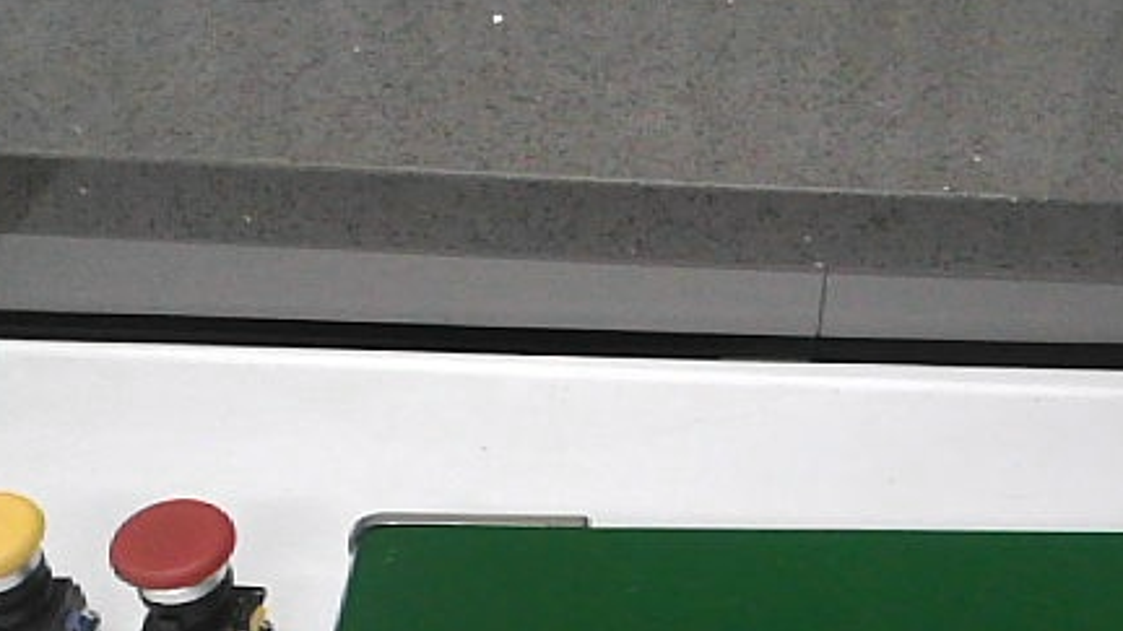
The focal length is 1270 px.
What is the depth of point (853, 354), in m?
0.624
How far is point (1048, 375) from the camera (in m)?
0.620
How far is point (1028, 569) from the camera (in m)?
0.430
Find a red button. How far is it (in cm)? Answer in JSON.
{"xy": [175, 544], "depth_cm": 41.3}
